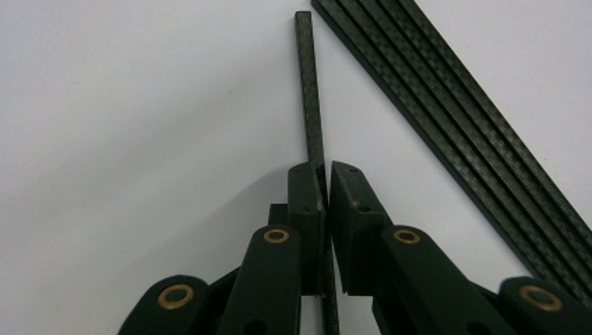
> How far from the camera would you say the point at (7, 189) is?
The depth is 10.9 centimeters.
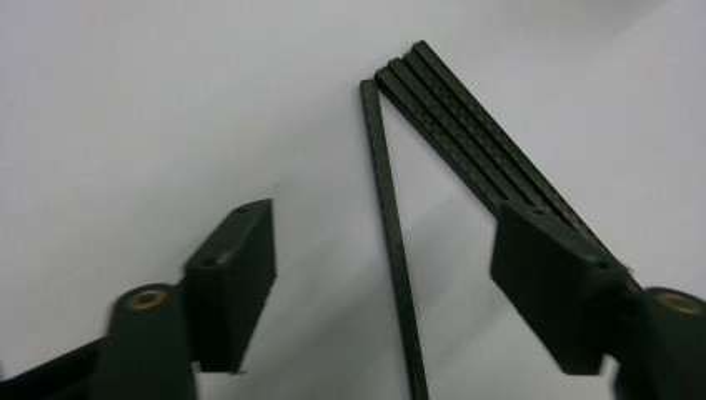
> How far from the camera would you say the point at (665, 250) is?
The depth is 13.5 centimeters.
